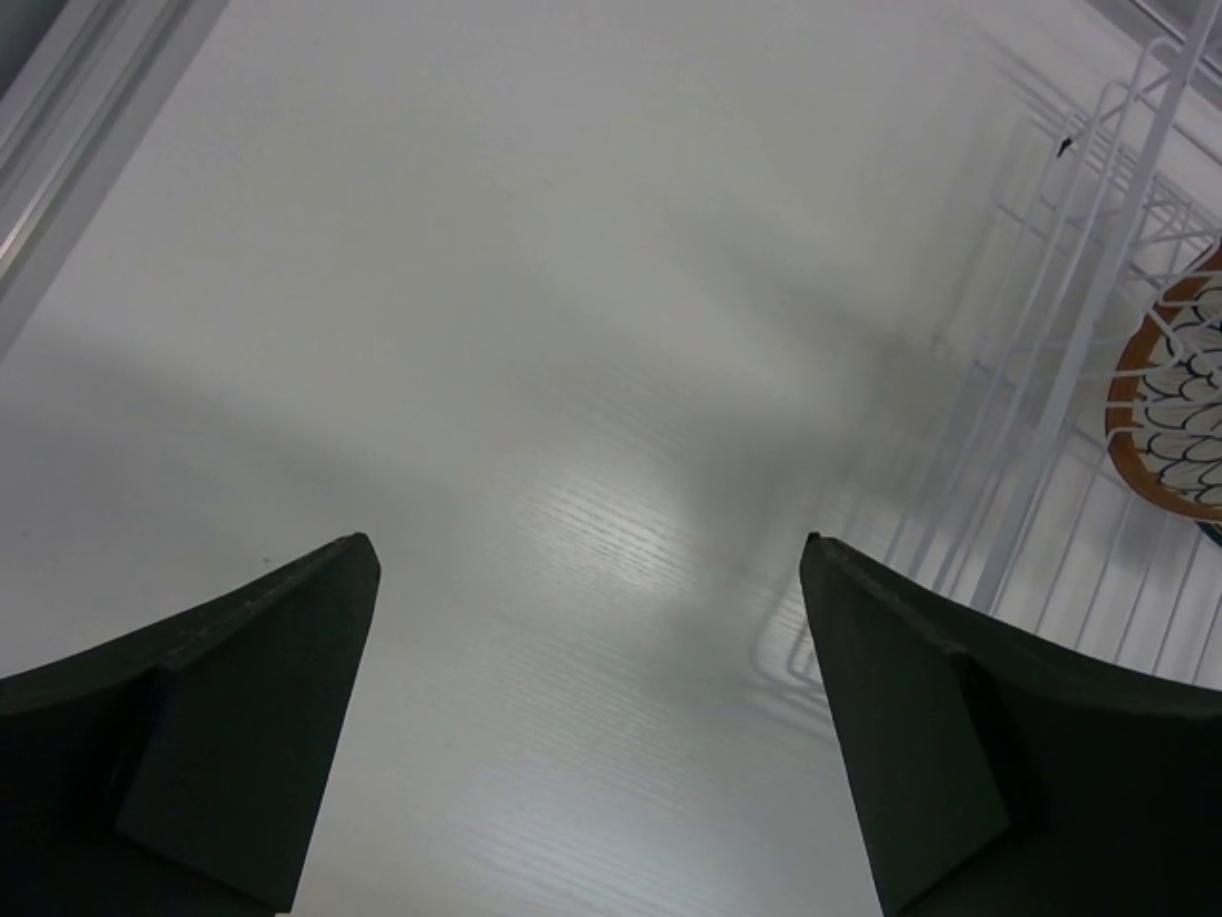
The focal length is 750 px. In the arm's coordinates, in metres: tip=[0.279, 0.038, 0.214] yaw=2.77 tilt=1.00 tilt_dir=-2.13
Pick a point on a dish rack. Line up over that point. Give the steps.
Dish rack: pixel (999, 501)
Spot straight below the gripper: (471, 543)
Error right in the image ≈ 0.303 m
Error up in the image ≈ 0.021 m
Image right, in the arm's axes = (cos(yaw), sin(yaw)) = (cos(2.77), sin(2.77)) = (-0.932, 0.363)
Image up, in the arm's axes = (-sin(yaw), cos(yaw)) = (-0.363, -0.932)
Move = error right · image right + error up · image up = 0.303 · (-0.932, 0.363) + 0.021 · (-0.363, -0.932) = (-0.290, 0.090) m
New position = tip + move = (0.279, 0.038) + (-0.290, 0.090) = (-0.011, 0.128) m
Distance to move = √((-0.290)² + 0.090²) = 0.304 m
Lined up before moving (within 0.02 m)? 0.304 ≥ 0.02, so no
